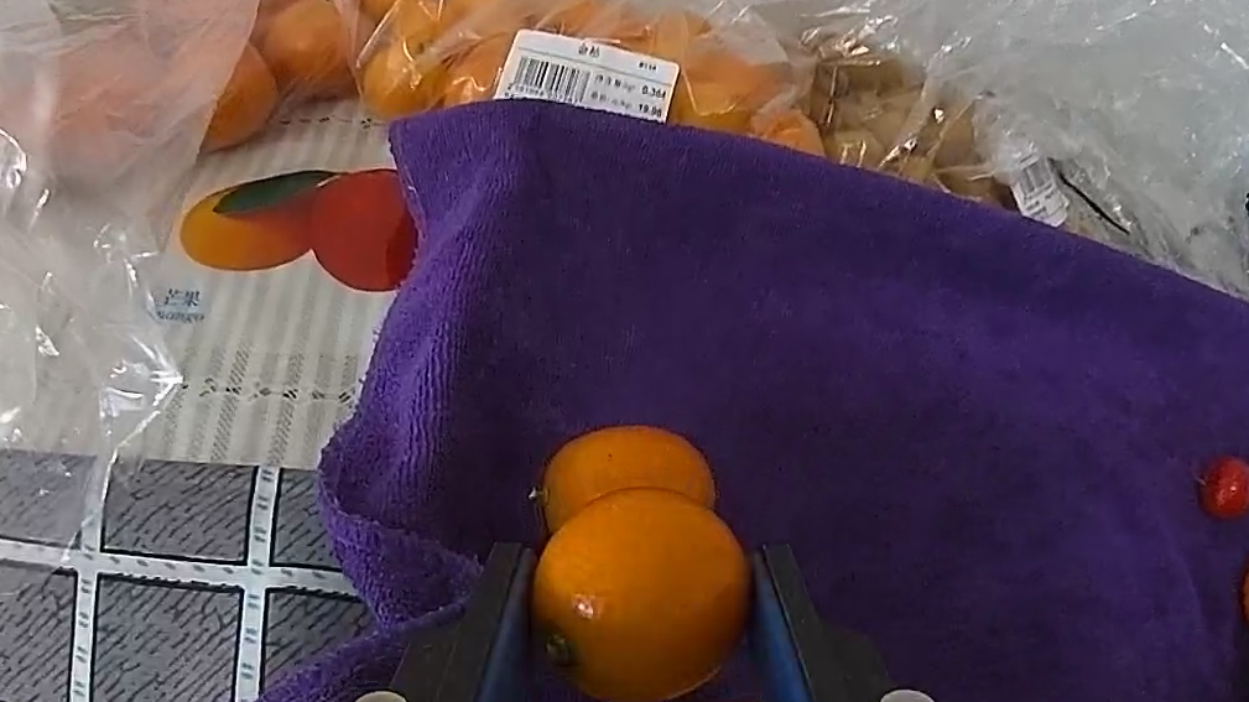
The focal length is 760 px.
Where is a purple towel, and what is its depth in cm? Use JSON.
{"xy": [972, 409], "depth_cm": 21.8}
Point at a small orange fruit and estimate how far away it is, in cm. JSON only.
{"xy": [641, 587], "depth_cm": 10.2}
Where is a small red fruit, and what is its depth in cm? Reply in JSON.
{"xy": [1226, 493], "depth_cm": 20.4}
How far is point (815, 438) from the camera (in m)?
0.200
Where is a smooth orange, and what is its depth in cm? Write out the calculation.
Pixel: (635, 453)
Edges: (540, 485), (705, 459)
Size in pixels = √((705 − 540)² + (485 − 459)²) = 167 px
Physical size ≈ 3.5 cm
Distance = focal length × physical size / size in pixels = 760 × 3.5 / 167 = 15.9 cm
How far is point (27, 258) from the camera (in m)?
0.146
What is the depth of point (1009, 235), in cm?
23.0
